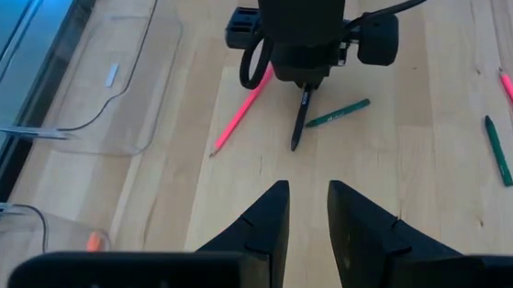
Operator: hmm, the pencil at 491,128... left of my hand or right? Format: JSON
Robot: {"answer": "right"}
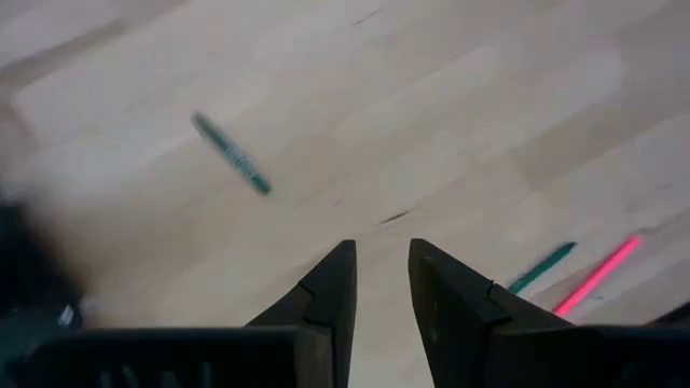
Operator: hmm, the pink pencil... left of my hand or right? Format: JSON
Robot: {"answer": "right"}
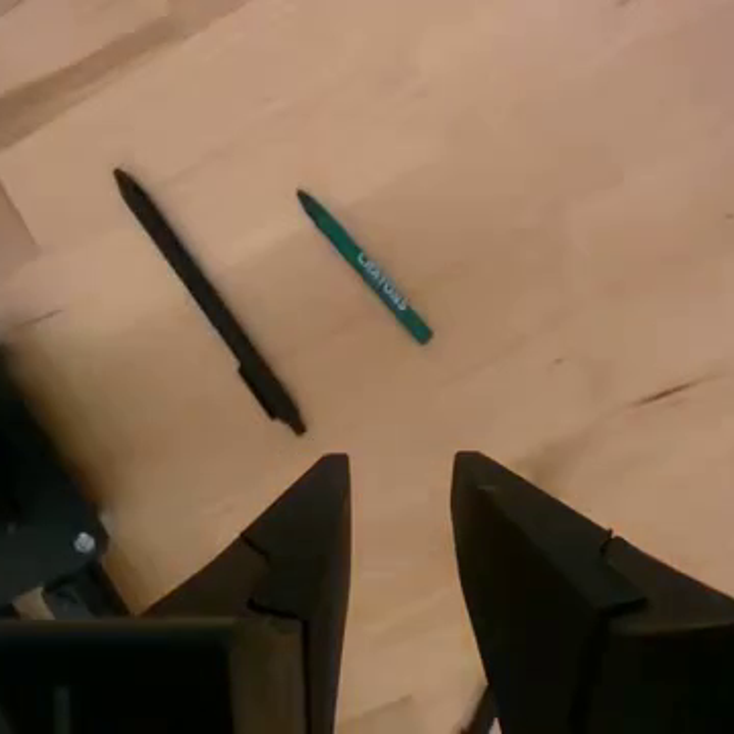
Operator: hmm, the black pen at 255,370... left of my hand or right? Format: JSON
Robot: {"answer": "left"}
